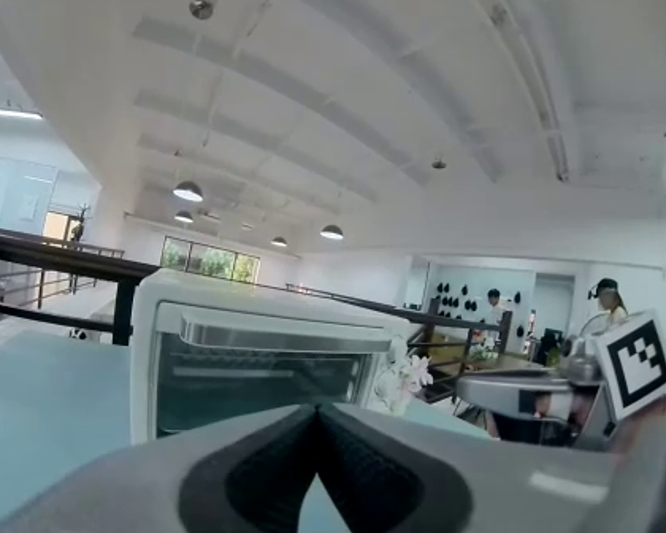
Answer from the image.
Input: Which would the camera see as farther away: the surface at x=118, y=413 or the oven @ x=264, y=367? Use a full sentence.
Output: Of the surface at x=118, y=413 and the oven @ x=264, y=367, the one sitting further away is the oven @ x=264, y=367.
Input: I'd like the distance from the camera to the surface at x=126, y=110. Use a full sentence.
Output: The photo places the surface at x=126, y=110 at a depth of 277.8 centimeters.
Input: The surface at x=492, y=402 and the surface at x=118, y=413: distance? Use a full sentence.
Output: A straight line from the surface at x=492, y=402 to the surface at x=118, y=413 would be 55.0 centimeters long.
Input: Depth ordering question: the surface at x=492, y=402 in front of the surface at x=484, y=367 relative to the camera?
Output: yep
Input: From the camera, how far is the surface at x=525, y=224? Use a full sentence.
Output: Measured from the camera, the surface at x=525, y=224 is 326.3 centimeters away.
